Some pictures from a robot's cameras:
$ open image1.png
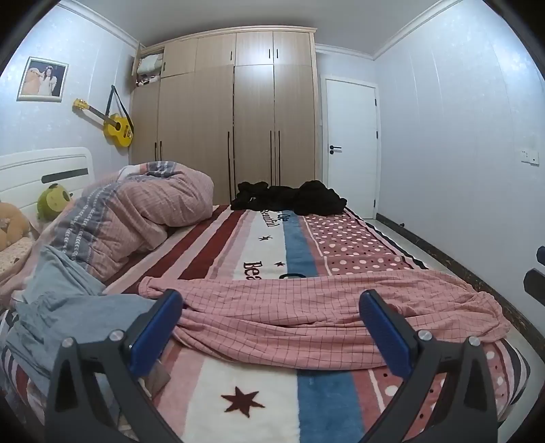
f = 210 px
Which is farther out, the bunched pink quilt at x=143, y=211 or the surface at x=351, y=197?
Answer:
the surface at x=351, y=197
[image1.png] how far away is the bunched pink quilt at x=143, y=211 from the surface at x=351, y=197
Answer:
2.74 m
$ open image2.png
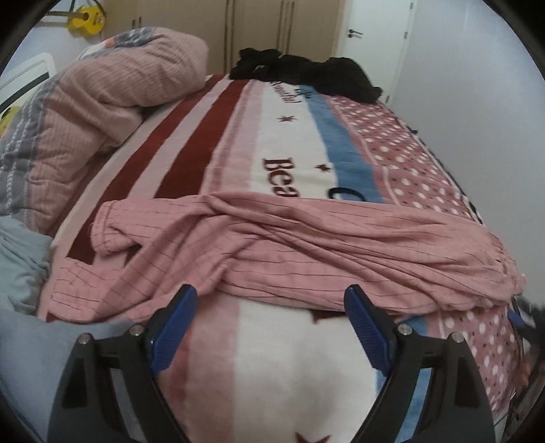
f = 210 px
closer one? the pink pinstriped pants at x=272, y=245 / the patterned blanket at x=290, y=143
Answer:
the pink pinstriped pants
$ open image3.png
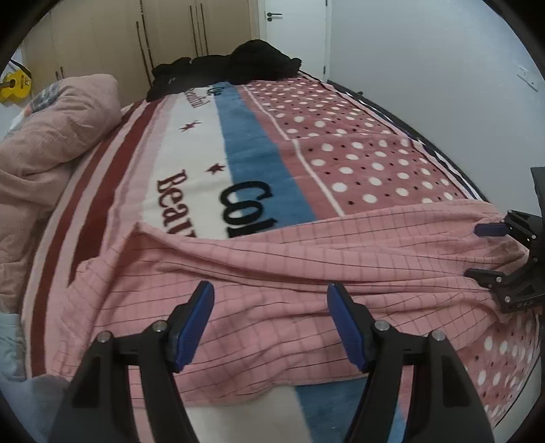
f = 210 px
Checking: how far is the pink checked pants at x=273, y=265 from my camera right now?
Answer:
0.17 m
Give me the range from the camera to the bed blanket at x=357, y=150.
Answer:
0.31 m
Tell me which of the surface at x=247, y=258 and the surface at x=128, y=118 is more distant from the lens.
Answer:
the surface at x=128, y=118
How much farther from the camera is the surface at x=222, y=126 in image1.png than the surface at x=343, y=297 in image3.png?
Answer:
1.83 m
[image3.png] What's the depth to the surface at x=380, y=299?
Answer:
0.15 m
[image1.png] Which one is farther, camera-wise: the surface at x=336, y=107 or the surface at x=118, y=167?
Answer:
the surface at x=336, y=107
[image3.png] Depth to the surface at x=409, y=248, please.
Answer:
0.20 m
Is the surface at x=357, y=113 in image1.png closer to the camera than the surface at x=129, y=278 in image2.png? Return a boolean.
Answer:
false
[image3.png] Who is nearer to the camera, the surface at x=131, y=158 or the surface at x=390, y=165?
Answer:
the surface at x=390, y=165
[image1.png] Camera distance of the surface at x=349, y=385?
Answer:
0.21 m
